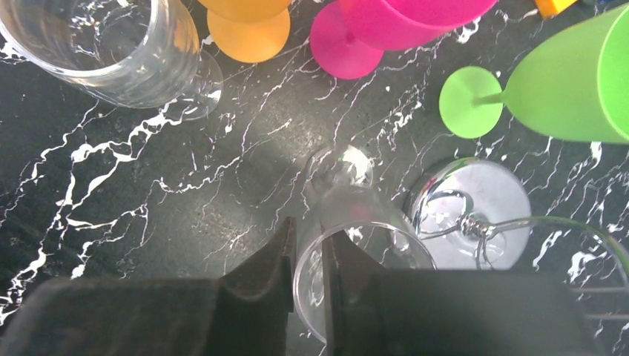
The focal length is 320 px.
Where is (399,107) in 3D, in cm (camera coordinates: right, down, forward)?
(8.7, -7.6, 33.0)

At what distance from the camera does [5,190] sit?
28.1 cm

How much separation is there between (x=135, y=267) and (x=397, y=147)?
285 millimetres

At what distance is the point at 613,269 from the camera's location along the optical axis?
402 millimetres

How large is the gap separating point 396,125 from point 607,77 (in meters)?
0.16

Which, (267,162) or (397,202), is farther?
(397,202)

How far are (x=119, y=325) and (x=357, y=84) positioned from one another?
31.0 cm

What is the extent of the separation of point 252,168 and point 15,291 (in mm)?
243

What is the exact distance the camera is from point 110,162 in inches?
11.50

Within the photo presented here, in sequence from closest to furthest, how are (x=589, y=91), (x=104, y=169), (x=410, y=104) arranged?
(x=589, y=91) → (x=104, y=169) → (x=410, y=104)

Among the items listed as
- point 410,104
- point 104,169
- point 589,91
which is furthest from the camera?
point 410,104

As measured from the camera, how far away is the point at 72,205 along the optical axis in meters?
0.29

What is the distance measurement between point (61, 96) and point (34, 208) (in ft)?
0.34

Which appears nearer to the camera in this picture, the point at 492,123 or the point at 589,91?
the point at 589,91

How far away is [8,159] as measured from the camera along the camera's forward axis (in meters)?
0.28

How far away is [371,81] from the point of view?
322 millimetres

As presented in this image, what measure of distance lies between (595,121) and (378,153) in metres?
0.18

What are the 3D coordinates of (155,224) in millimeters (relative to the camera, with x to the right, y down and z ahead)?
(-152, 41, 305)

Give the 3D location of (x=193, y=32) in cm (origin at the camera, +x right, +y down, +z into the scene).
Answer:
(-6.4, -7.8, 16.7)

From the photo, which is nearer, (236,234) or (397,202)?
(236,234)

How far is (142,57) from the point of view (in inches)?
5.03

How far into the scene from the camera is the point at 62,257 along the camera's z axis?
0.30 m

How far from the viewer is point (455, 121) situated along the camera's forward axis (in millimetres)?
339
